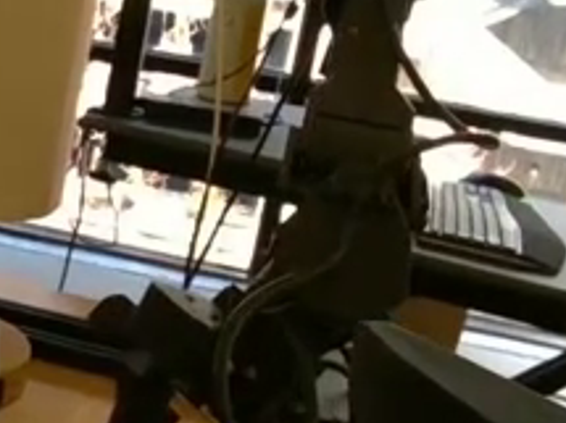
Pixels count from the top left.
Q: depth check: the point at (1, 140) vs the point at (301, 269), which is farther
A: The point at (1, 140)
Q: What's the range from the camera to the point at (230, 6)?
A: Roughly 1554 mm
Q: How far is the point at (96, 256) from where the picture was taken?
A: Roughly 3395 mm
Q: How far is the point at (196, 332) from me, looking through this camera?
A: Roughly 430 mm
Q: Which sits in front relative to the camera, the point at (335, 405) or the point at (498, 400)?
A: The point at (498, 400)
